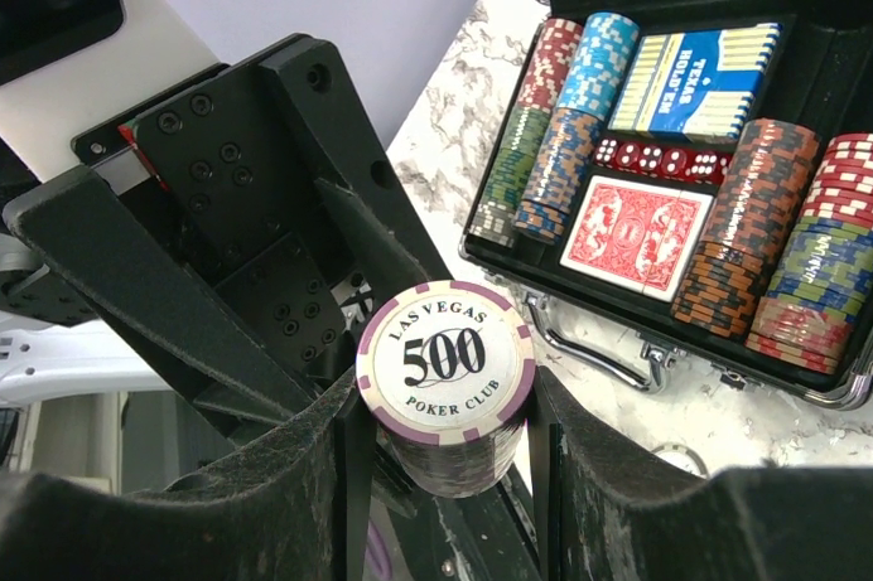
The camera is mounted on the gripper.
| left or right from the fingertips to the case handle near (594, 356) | right |
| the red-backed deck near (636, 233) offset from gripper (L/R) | 11 centimeters to the right |
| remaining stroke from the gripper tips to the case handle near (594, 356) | 13 centimeters |
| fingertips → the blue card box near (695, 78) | 27 centimeters |
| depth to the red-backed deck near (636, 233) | 34 centimeters |
